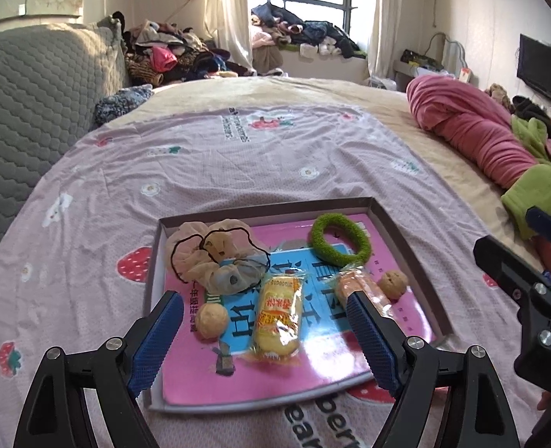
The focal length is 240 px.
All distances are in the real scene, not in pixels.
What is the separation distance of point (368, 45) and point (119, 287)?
3.112m

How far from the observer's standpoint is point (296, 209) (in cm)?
32.6

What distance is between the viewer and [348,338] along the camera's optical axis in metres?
0.216

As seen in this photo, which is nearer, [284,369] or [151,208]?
[284,369]

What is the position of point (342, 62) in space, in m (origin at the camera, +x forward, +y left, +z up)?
(2.239, -0.791, 1.870)

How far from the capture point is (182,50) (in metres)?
1.256

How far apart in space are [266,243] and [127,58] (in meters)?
1.645

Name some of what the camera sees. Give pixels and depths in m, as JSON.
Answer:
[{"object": "shallow box", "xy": [406, 242], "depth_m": 0.275}, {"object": "yellow snack packet", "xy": [276, 318], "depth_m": 0.202}, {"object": "walnut", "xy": [212, 320], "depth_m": 0.199}]

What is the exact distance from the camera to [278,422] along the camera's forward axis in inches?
6.20

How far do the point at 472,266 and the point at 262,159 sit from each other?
41.1 centimetres

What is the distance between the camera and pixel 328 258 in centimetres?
28.0

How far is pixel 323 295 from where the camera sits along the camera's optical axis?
0.253m

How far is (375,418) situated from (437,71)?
3417mm

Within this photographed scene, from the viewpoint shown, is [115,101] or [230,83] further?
[230,83]

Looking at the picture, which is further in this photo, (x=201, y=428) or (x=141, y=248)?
(x=141, y=248)

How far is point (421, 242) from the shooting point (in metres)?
0.309

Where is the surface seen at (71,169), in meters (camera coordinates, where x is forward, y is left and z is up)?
(0.414, 0.494, 0.138)

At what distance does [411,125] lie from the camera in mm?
764
